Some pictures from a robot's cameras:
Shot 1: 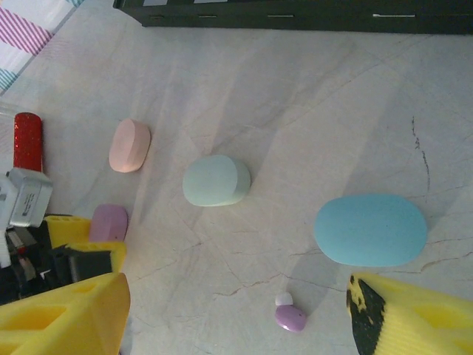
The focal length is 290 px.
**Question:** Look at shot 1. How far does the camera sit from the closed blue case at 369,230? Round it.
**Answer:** Roughly 0.16 m from the viewpoint.

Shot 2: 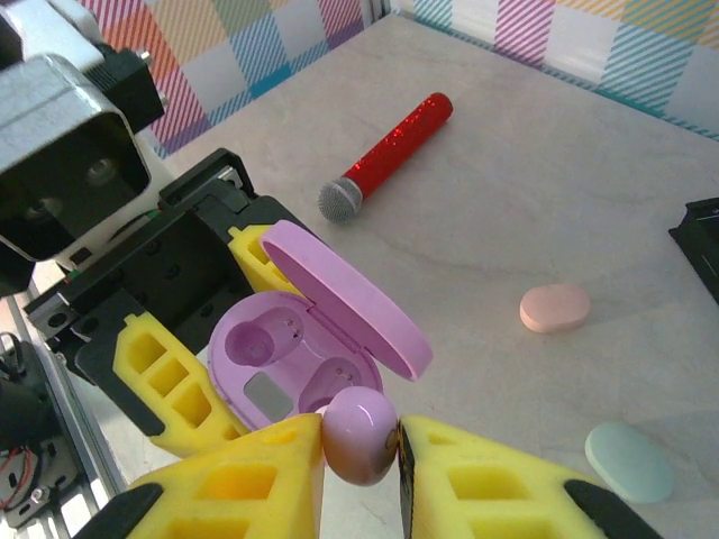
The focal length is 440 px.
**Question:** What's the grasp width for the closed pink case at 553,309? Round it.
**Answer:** Around 0.04 m, I'd say.

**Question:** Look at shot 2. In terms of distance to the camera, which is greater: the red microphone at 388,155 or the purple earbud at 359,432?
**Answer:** It's the red microphone.

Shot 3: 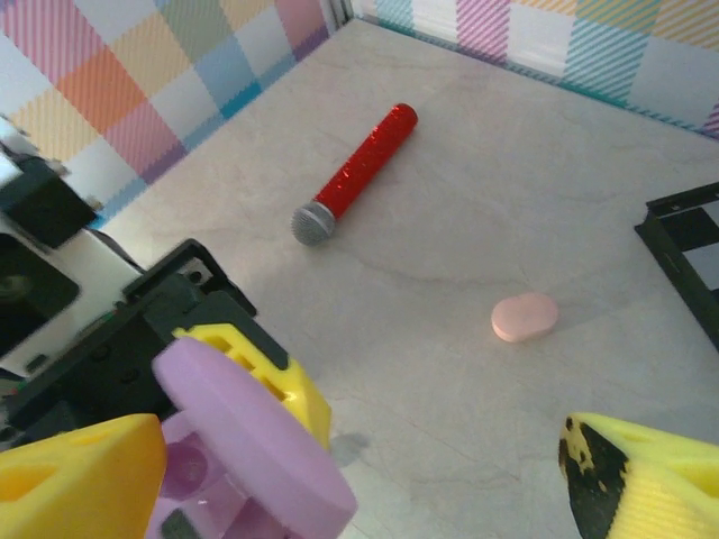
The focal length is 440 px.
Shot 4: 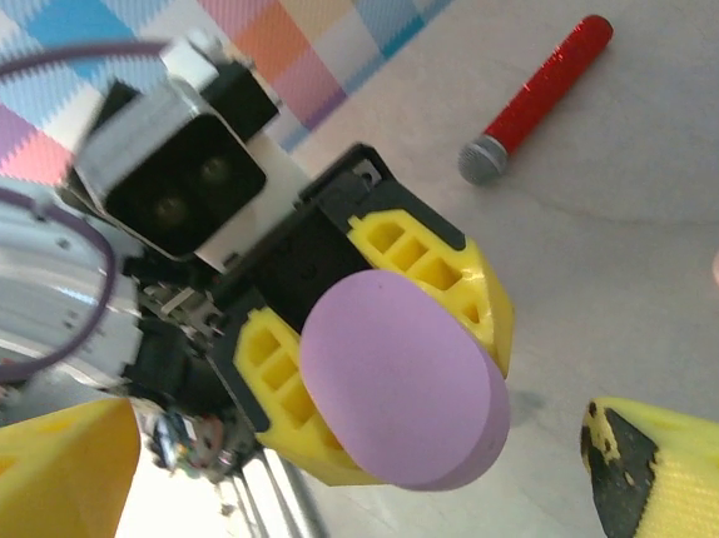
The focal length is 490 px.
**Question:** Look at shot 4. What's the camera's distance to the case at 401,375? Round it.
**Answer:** About 0.12 m from the camera.

